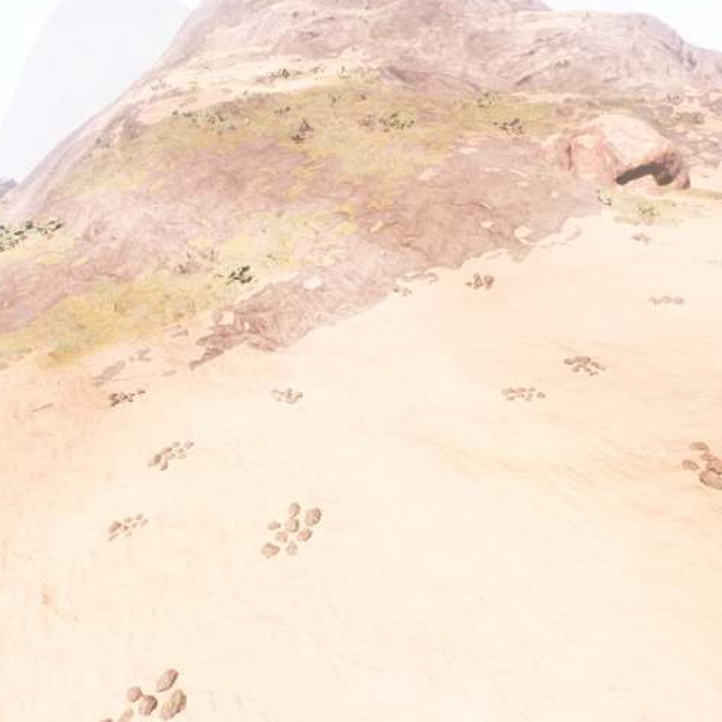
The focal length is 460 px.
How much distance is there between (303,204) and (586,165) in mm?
10754

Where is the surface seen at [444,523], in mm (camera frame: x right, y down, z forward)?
(922, 1834, 5323)

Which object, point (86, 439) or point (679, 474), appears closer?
point (679, 474)

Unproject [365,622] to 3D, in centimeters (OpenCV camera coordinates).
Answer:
(2, 242, 431)

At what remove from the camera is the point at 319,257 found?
12336 millimetres

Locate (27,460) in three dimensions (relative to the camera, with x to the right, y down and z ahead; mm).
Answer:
(-5414, 1605, 7052)

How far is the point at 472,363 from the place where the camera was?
28.9 feet

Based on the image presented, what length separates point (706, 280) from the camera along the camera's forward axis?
36.4ft

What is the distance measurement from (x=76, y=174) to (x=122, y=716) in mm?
17828

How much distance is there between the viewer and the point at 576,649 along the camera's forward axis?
13.0ft

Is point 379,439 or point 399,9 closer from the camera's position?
point 379,439

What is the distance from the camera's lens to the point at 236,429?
7.45 m

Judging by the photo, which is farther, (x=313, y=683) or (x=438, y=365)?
(x=438, y=365)

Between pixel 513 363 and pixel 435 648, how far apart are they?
561cm

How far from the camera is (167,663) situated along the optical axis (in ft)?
13.5

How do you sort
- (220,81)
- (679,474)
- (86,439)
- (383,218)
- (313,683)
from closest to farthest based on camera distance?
1. (313,683)
2. (679,474)
3. (86,439)
4. (383,218)
5. (220,81)

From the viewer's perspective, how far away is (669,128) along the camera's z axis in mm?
25041

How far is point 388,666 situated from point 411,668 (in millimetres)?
192

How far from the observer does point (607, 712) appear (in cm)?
355

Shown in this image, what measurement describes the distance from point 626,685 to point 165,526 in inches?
193

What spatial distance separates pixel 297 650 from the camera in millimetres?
4129

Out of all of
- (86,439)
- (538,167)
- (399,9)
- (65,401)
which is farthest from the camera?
(399,9)

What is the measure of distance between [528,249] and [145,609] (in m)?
12.6
